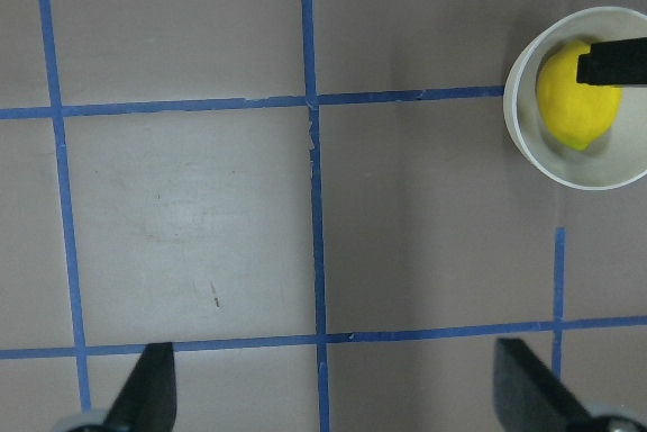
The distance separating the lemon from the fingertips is 38.0 cm.
